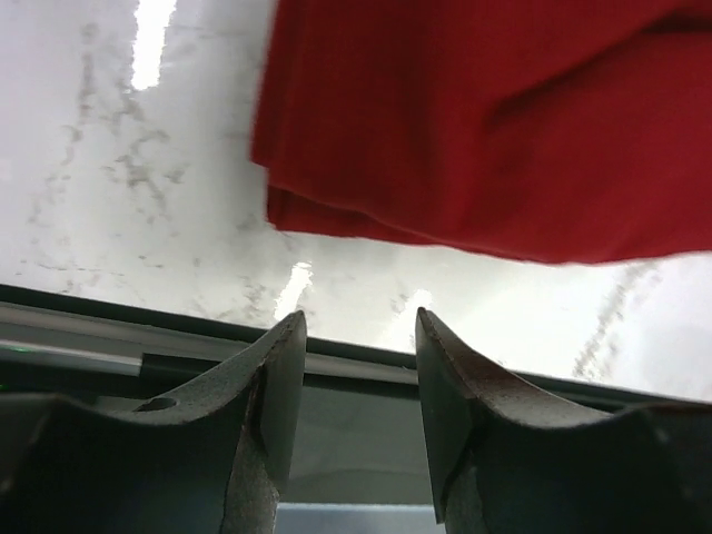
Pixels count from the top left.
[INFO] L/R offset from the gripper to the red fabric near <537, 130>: right by 4.9 cm
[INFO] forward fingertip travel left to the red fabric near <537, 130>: 2.1 cm
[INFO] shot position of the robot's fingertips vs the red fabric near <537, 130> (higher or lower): lower
